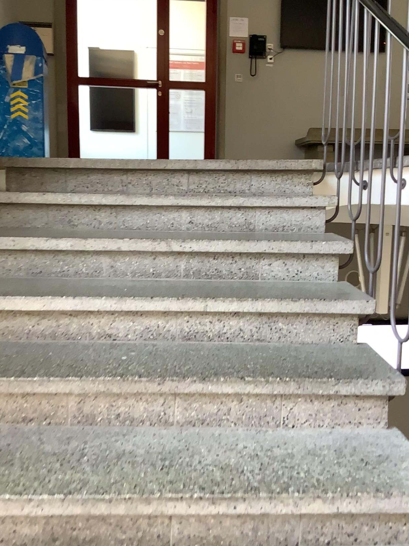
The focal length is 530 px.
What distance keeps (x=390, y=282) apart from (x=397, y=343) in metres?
0.19

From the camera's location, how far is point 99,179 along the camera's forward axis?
2596 mm

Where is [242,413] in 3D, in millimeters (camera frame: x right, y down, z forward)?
(109, 401, 1544)

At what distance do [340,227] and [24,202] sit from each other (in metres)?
1.43

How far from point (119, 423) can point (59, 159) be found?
5.20 feet

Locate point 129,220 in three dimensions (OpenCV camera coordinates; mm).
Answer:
(-331, -235, 2354)

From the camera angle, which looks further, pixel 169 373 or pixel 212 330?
pixel 212 330

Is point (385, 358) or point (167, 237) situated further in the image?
point (167, 237)

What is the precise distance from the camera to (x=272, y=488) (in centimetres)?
126

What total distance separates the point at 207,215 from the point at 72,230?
60cm

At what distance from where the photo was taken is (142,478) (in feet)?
4.23

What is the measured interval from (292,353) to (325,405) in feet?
0.60

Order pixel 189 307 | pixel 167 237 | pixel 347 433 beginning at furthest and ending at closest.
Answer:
pixel 167 237
pixel 189 307
pixel 347 433

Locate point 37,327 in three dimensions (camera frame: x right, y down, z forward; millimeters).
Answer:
(-580, 190, 1843)

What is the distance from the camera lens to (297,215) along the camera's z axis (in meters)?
2.38

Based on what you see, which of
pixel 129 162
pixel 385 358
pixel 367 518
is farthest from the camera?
pixel 129 162

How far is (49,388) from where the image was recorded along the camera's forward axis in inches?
60.0

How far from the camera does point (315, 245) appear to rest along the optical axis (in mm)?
2204

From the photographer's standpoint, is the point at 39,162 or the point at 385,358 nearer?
the point at 385,358

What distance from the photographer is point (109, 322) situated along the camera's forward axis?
1.87 meters

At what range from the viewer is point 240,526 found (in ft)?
4.21

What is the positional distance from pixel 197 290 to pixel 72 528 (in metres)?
0.88

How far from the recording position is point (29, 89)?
416 centimetres
